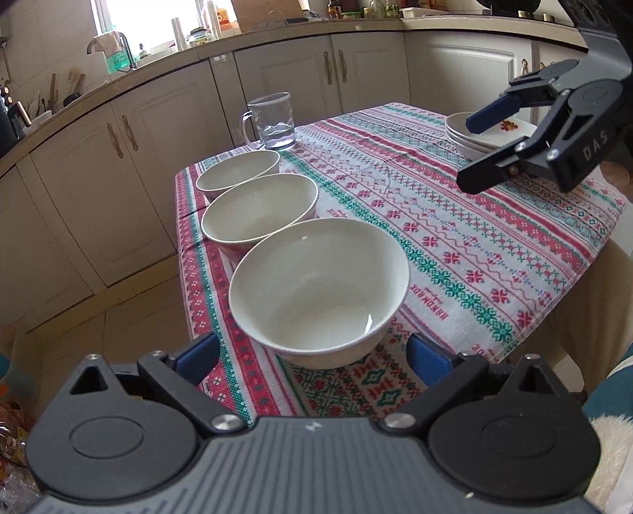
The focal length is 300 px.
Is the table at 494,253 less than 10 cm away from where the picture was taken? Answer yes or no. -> No
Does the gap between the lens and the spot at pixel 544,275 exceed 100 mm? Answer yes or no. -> Yes
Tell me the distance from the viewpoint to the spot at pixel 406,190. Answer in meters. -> 0.329 m
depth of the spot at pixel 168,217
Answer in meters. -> 1.045 m
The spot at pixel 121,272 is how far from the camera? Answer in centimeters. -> 105.9 cm
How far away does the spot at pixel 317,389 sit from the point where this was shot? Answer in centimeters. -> 17.5 cm
